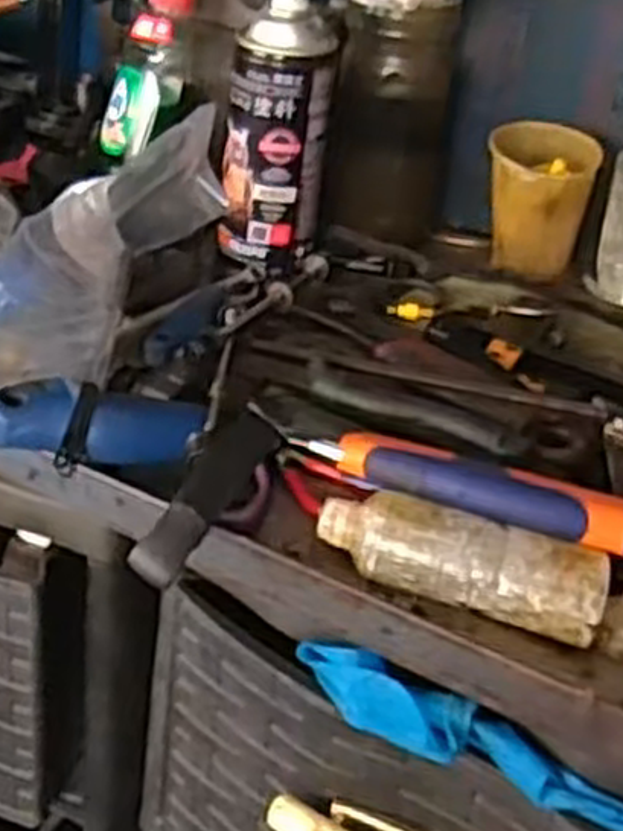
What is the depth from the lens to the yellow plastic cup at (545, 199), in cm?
73.5
